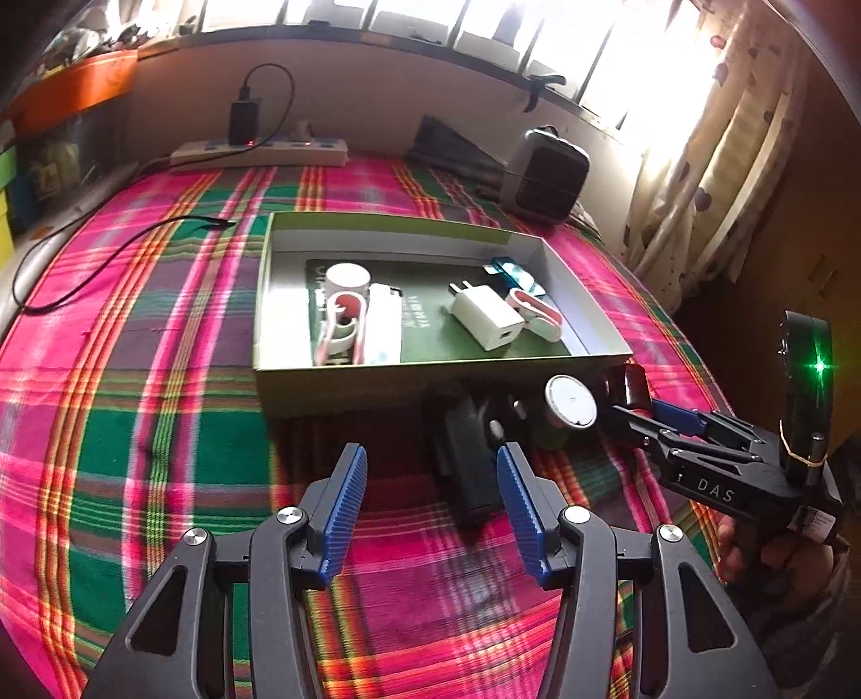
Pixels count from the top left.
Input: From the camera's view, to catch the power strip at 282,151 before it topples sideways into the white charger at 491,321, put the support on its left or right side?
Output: right
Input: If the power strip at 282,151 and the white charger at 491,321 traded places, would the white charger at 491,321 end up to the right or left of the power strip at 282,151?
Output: left
